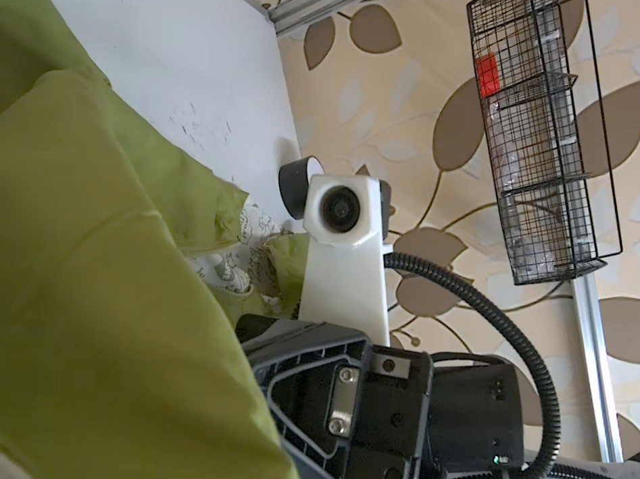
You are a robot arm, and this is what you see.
Can you tell how far the surface at (349, 392) is from the camera?
Answer:
8 in
How far does the surface at (349, 392) sit from the surface at (168, 97)?
Answer:
16 in
How far apart, point to point, are the surface at (348, 46) and the surface at (272, 175)?
Answer:
12 in
What's the range from the camera to the surface at (168, 97)?
Answer:
20 in
Need depth of the surface at (348, 46) from the camera.
Answer:
34 in
Estimate the distance that separates the surface at (575, 50) and the surface at (454, 77).
Answer:
7 in
Has the surface at (454, 77) got more than 10 in of space between it and the camera?
Answer:
yes
From this vantage point, how far off is the surface at (575, 50)?
Answer:
28 in
